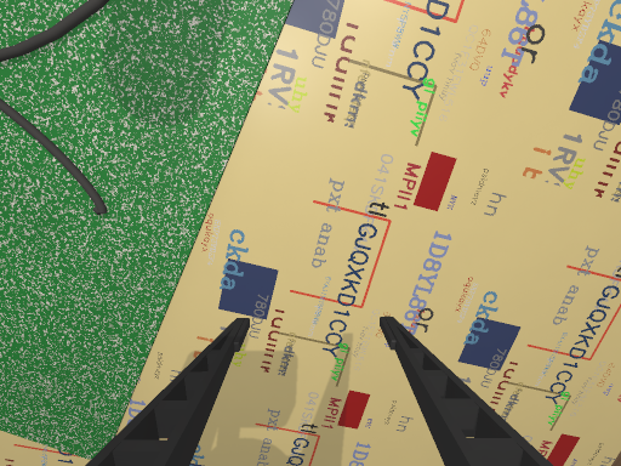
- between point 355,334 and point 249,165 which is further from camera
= point 355,334
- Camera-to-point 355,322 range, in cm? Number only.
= 18.7
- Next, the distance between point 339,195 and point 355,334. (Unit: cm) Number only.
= 9.8
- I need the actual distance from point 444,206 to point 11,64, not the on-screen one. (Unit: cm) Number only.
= 25.9
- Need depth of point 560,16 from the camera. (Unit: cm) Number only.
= 14.6
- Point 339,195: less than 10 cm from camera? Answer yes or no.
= No.
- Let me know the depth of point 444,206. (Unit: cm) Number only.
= 16.9
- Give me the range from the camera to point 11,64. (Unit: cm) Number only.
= 14.5
